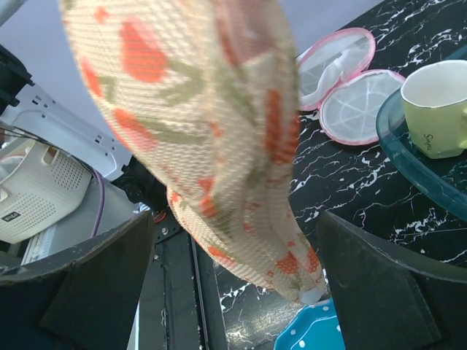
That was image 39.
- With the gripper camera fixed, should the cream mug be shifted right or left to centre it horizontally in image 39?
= left
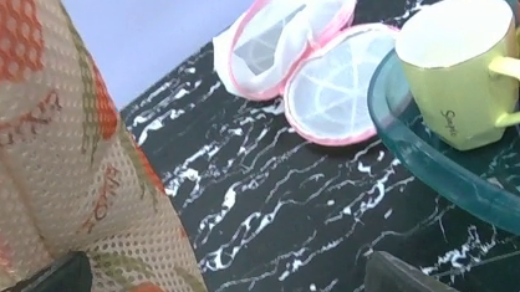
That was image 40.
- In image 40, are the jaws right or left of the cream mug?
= left
